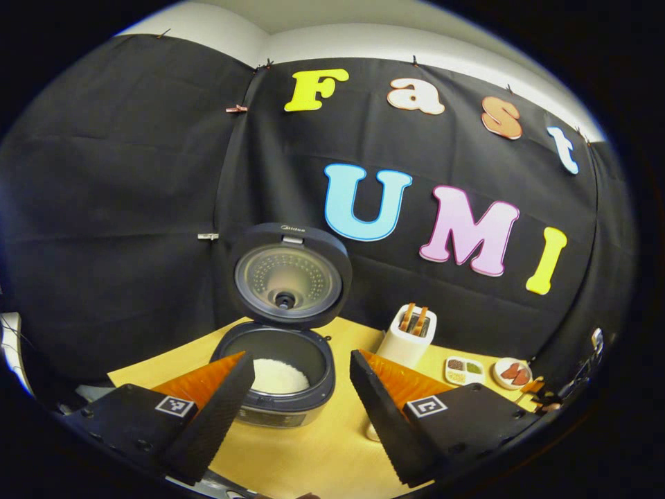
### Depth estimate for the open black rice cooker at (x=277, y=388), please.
Its depth is about 36.9 cm.

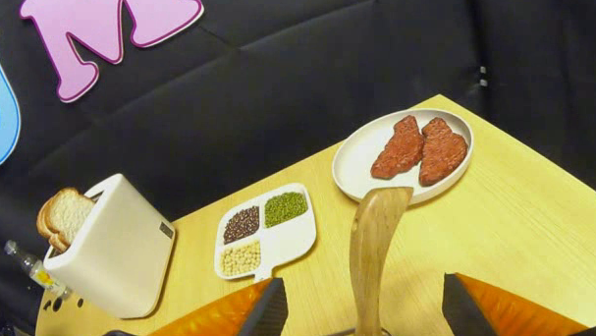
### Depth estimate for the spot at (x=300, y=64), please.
Its depth is about 60.1 cm.

